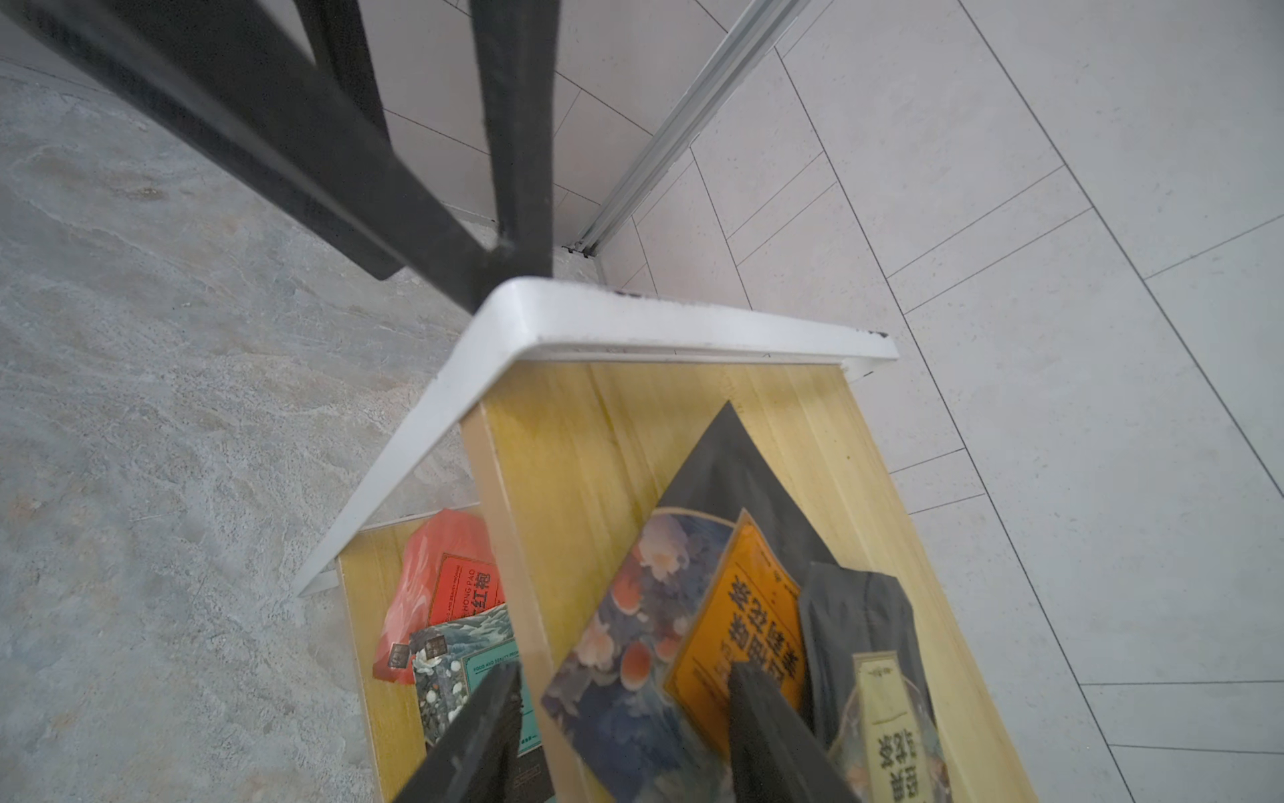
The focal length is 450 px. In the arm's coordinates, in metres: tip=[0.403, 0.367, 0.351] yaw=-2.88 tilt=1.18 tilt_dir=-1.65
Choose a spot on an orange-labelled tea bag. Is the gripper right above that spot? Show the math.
Orange-labelled tea bag: at (701, 625)
Spot straight below the gripper: (624, 683)
Gap right in the image ≈ 0.006 m
Gap up in the image ≈ 0.009 m
Image right, in the arm's axes = (cos(yaw), sin(yaw)) = (cos(-2.88), sin(-2.88)) = (-0.966, -0.259)
Image up, in the arm's axes = (-sin(yaw), cos(yaw)) = (0.259, -0.966)
Move = gap right × image right + gap up × image up = 0.006 × (-0.966, -0.259) + 0.009 × (0.259, -0.966) = (-0.003, -0.010) m
Goal = tip + move = (0.403, 0.367) + (-0.003, -0.010) = (0.400, 0.357) m
Length of the move = √((-0.003)² + (-0.010)²) = 0.010 m
Lined up (within 0.02 m)? 0.010 < 0.02, so yes
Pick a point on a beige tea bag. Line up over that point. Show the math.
Beige tea bag: at (894, 722)
Spot straight below the gripper: (624, 683)
Gap right in the image ≈ 0.079 m
Gap up in the image ≈ -0.004 m
Image right, in the arm's axes = (cos(yaw), sin(yaw)) = (cos(-2.88), sin(-2.88)) = (-0.966, -0.259)
Image up, in the arm's axes = (-sin(yaw), cos(yaw)) = (0.259, -0.966)
Move = gap right × image right + gap up × image up = 0.079 × (-0.966, -0.259) + (-0.004) × (0.259, -0.966) = (-0.077, -0.017) m
Goal = tip + move = (0.403, 0.367) + (-0.077, -0.017) = (0.326, 0.350) m
Length of the move = √((-0.077)² + (-0.017)²) = 0.079 m
Lined up before the move (within 0.02 m)? 0.079 ≥ 0.02, so no
